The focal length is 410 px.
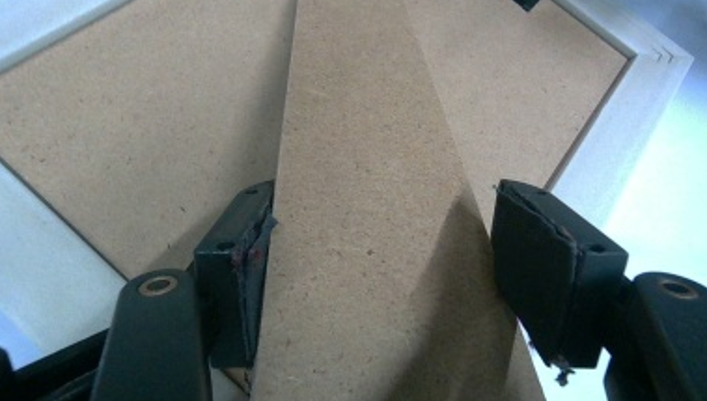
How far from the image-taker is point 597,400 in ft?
0.445

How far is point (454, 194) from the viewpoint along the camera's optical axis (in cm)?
10.1

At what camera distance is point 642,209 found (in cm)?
17.3

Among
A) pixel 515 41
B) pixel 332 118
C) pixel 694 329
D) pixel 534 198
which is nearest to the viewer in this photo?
pixel 694 329

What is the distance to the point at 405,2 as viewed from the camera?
17.8 cm

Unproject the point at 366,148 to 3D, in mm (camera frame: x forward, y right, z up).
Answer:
(103, 3, 13)

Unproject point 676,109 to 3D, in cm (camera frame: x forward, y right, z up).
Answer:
(20.1, 16.1, 4.6)

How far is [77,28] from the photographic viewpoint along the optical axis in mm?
143

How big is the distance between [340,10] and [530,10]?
100 millimetres

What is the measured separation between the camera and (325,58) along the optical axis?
0.420 feet

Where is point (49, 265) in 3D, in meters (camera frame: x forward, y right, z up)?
(0.111, -0.084, -0.018)

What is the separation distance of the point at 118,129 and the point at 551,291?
135 mm

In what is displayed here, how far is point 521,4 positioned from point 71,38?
19.0cm

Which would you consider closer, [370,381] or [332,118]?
[370,381]

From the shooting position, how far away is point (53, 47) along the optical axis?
13.9 cm

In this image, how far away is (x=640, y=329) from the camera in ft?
0.198

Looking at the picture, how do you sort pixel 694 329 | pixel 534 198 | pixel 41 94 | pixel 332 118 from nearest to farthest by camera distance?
pixel 694 329
pixel 534 198
pixel 332 118
pixel 41 94

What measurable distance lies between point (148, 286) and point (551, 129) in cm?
16.0

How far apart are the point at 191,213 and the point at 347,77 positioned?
0.205ft

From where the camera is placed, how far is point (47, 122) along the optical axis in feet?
0.423

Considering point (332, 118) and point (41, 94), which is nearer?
point (332, 118)

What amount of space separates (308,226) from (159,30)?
0.112 meters

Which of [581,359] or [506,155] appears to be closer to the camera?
[581,359]
